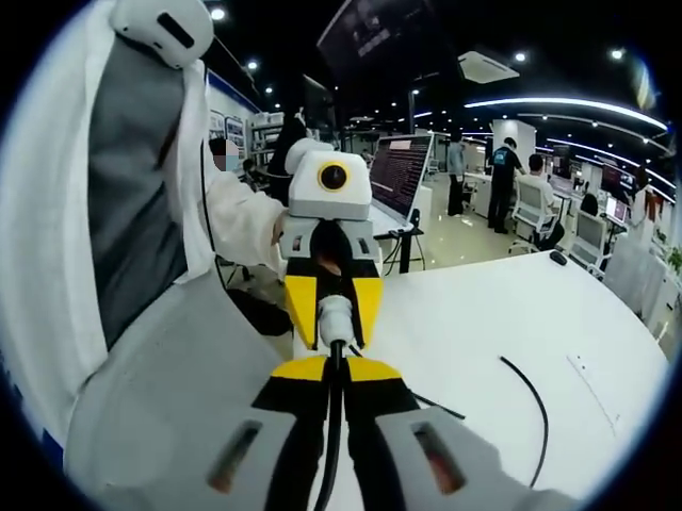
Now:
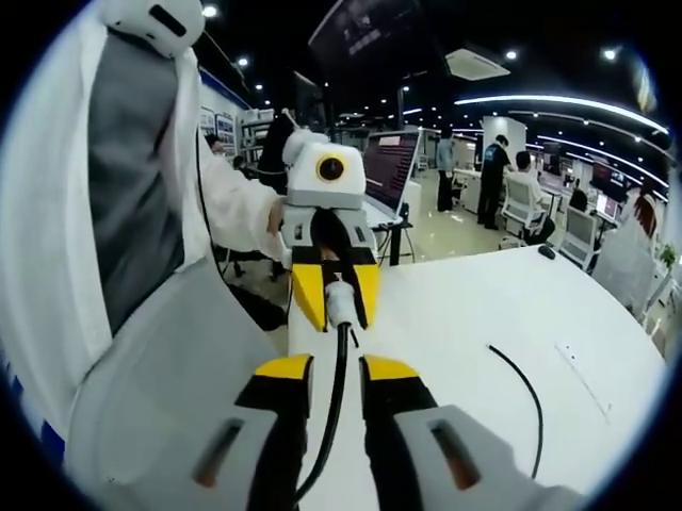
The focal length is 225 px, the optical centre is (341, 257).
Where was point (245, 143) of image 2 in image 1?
[255, 146]
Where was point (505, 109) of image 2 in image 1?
[515, 111]
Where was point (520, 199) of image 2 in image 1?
[531, 202]
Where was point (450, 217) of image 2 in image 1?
[460, 221]
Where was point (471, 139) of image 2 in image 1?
[481, 143]
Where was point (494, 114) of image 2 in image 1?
[504, 117]
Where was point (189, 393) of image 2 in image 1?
[188, 405]
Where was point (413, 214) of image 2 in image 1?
[424, 219]
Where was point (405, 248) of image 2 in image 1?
[415, 253]
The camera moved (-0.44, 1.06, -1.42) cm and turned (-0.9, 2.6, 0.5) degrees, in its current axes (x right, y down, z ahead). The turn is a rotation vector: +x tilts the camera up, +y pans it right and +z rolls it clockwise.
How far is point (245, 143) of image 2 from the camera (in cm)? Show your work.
Same point in image 1: (255, 146)
Lens distortion: too large to triangulate
Depth ≈ 366.6 cm
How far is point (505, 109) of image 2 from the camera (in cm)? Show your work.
Same point in image 1: (515, 111)
Lens distortion: too large to triangulate
Depth ≈ 366.1 cm
